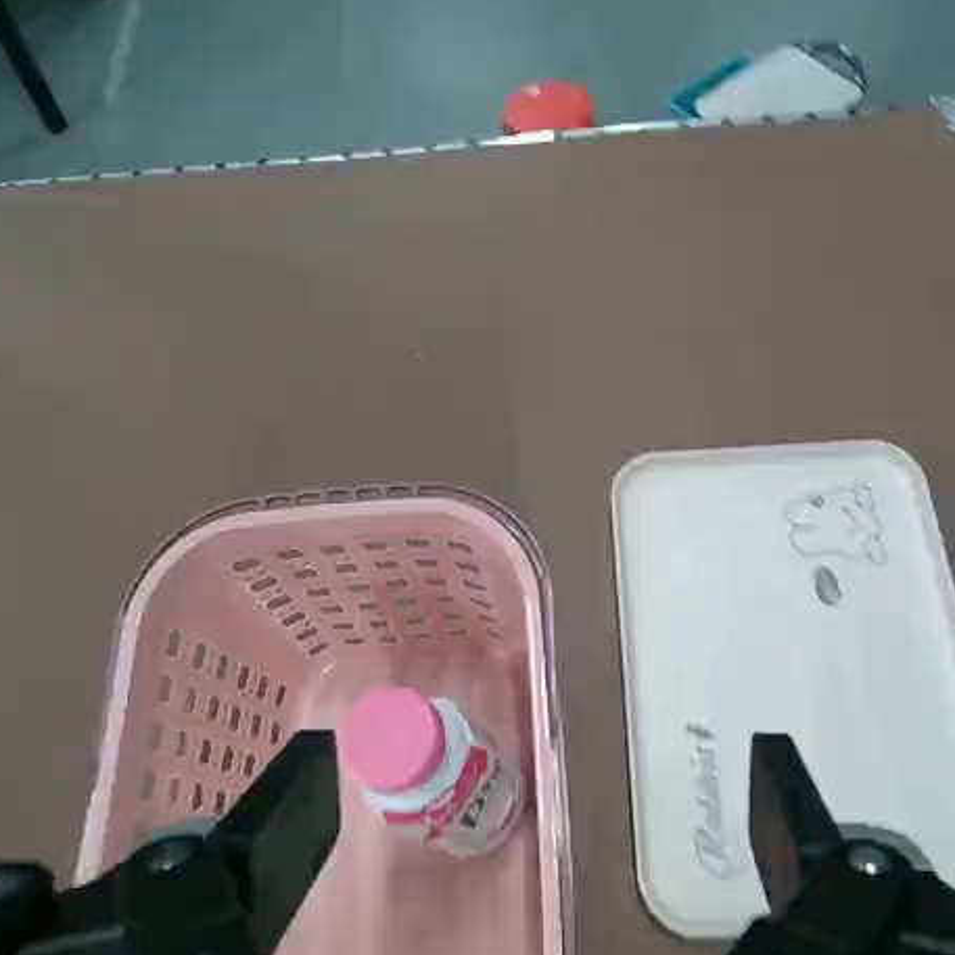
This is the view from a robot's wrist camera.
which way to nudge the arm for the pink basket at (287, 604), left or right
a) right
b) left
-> b
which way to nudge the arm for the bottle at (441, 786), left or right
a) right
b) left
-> b
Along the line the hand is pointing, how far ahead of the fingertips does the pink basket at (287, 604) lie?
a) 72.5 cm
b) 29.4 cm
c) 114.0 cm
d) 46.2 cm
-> b
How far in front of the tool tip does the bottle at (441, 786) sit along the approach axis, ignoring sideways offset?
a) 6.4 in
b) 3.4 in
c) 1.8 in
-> a
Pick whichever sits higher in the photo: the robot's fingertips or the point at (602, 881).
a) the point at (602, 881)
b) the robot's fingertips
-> b
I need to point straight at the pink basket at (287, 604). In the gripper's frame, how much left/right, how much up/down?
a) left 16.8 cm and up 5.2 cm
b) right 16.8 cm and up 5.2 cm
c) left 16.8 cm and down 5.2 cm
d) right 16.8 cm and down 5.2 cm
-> c
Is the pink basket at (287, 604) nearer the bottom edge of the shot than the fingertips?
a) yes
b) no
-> b
